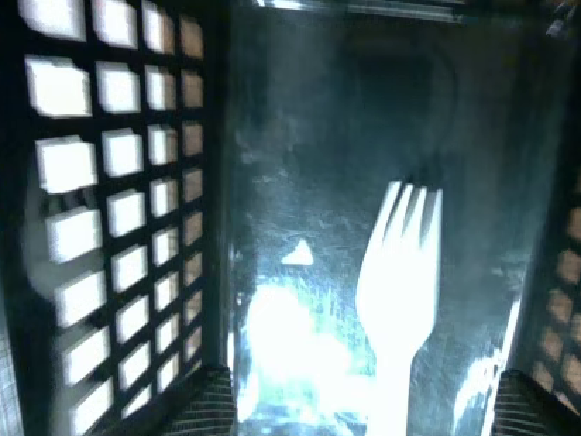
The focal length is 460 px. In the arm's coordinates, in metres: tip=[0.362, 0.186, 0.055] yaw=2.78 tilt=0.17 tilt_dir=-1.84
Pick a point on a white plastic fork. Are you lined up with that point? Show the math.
White plastic fork: pixel (401, 263)
Where the gripper would land: (364, 292)
Gap right in the picture ≈ 0.012 m
Gap up in the picture ≈ 0.011 m
Picture right, in the arm's axes = (cos(yaw), sin(yaw)) = (cos(2.78), sin(2.78)) = (-0.935, 0.354)
Picture up, in the arm's axes = (-sin(yaw), cos(yaw)) = (-0.354, -0.935)
Move = gap right × picture right + gap up × picture up = 0.012 × (-0.935, 0.354) + 0.011 × (-0.354, -0.935) = (-0.015, -0.006) m
Target = tip + move = (0.362, 0.186) + (-0.015, -0.006) = (0.347, 0.180) m
Length of the move = √((-0.015)² + (-0.006)²) = 0.016 m
Lined up (within 0.02 m)? 0.016 < 0.02, so yes
